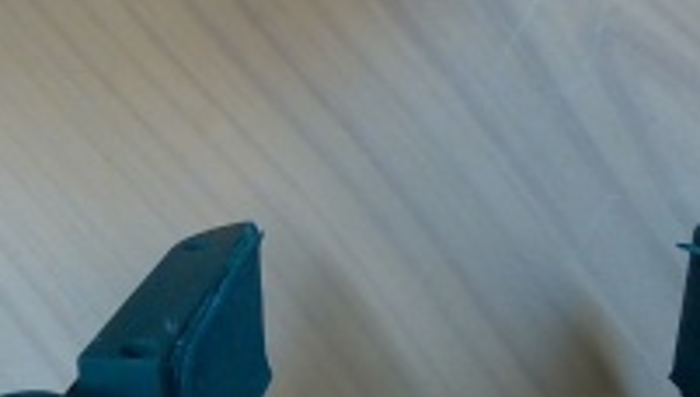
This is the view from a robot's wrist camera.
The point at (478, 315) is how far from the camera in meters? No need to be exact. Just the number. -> 0.12
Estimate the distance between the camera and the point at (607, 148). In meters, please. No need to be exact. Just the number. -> 0.12
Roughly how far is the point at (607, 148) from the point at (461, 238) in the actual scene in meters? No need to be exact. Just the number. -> 0.03
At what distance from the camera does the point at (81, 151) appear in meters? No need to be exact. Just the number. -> 0.13
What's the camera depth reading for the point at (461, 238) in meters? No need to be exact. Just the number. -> 0.12
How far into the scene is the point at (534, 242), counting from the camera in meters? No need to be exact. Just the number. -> 0.12
